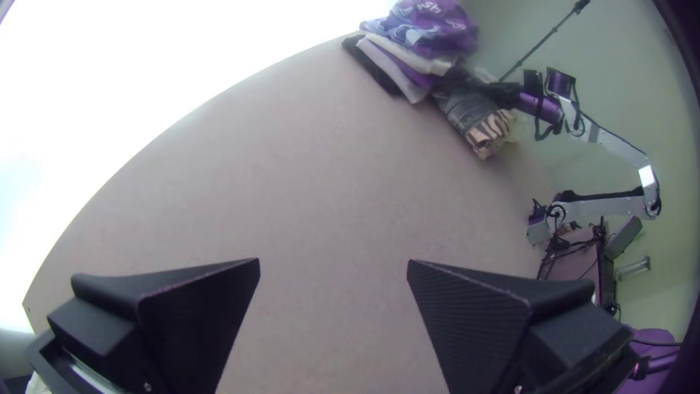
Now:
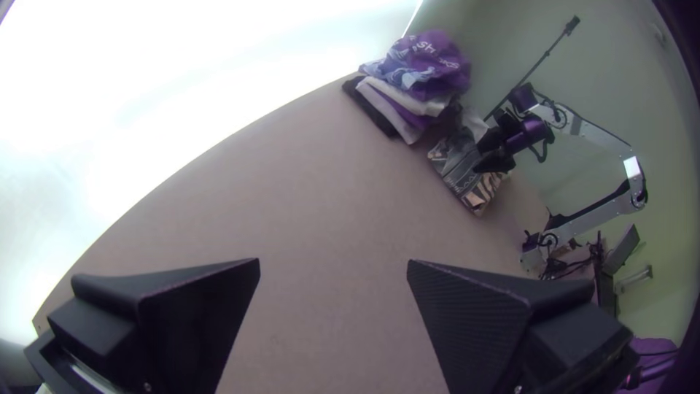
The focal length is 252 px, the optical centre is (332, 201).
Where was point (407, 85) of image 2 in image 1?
[411, 41]
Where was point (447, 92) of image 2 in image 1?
[453, 52]
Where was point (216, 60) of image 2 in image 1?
[208, 16]
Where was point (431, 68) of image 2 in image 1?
[437, 26]
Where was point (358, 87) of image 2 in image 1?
[359, 44]
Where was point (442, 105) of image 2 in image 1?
[448, 64]
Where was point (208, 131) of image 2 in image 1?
[198, 89]
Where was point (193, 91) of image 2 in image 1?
[183, 49]
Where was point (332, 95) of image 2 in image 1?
[331, 52]
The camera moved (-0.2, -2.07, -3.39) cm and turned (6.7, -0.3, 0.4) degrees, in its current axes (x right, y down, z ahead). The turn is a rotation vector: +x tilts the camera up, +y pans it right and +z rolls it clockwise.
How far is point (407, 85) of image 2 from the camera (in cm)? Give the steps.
Match in image 1: (411, 41)
Lens distortion: too large to triangulate
Depth ~ 44.1 cm
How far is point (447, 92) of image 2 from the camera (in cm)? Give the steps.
Match in image 1: (453, 52)
Lens distortion: too large to triangulate
Depth ~ 48.9 cm
